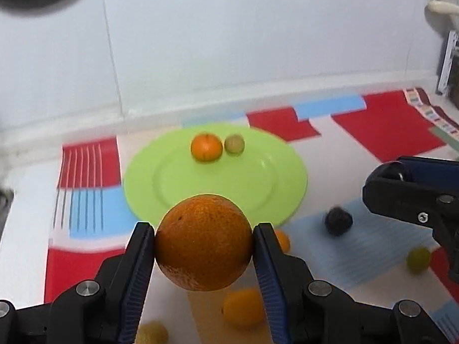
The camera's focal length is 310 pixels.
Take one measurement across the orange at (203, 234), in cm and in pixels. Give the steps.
Real size ≈ 3.5 cm
Opposite edges: (203, 194), (203, 291)
Apparent size = 291 - 194 = 97 px
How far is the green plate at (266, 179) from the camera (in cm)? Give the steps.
Real size ≈ 21.7 cm
Opposite edges: (125, 174), (306, 174)
Apparent size = 306 - 125 = 181 px
Distance = focal length × real size / apparent size = 310 × 21.7 / 181 = 37.2 cm
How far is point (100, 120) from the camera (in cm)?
44.0
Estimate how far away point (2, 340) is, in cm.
5.0
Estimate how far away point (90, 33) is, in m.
0.374
